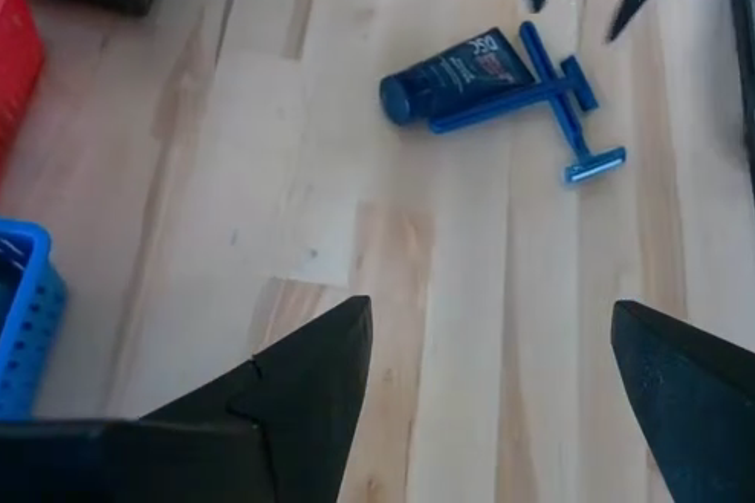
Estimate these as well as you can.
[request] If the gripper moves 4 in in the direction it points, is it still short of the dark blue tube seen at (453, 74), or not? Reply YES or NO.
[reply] YES
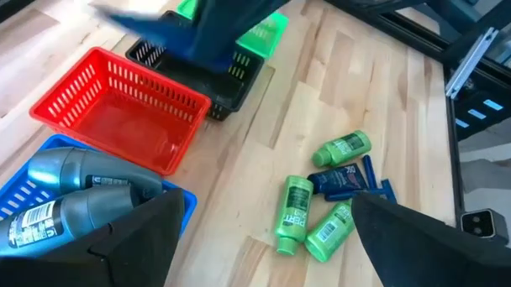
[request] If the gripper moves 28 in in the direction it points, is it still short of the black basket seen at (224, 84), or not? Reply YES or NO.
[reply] NO
